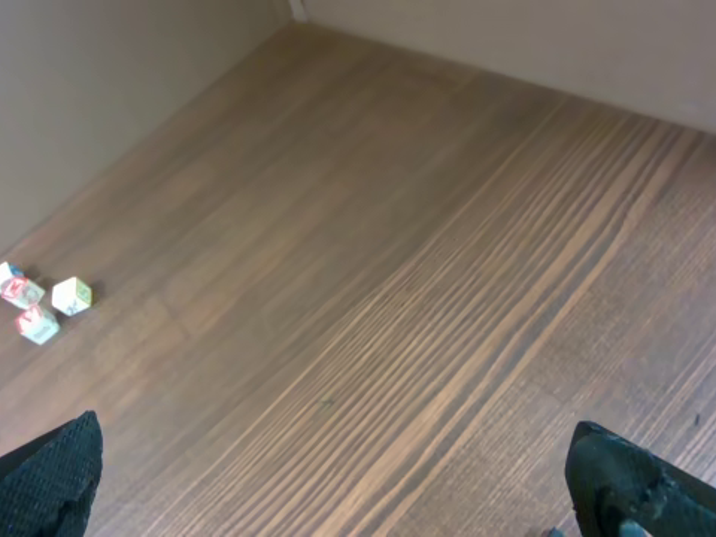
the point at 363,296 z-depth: 47.7 centimeters
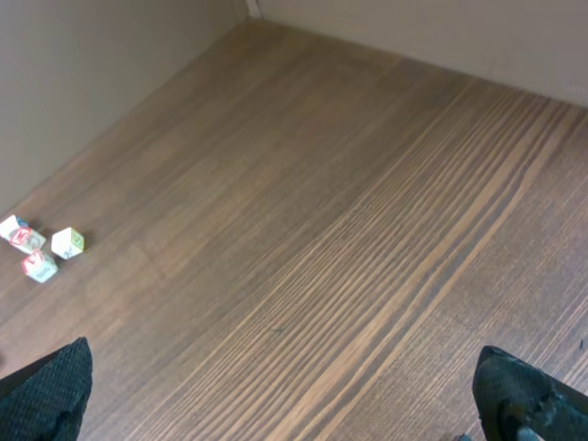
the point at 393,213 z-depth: 46.8 centimeters
